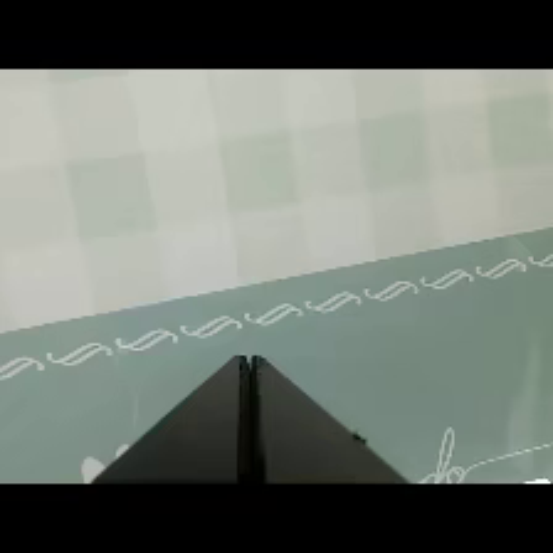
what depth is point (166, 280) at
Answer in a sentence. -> The camera is 31 cm from point (166, 280).
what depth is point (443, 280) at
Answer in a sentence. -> The camera is 34 cm from point (443, 280).
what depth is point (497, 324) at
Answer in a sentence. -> The camera is 35 cm from point (497, 324).
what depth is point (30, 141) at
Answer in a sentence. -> The camera is 29 cm from point (30, 141).
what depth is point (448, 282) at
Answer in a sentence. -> The camera is 34 cm from point (448, 282).
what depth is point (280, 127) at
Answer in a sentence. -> The camera is 32 cm from point (280, 127).
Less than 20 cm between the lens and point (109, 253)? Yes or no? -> no
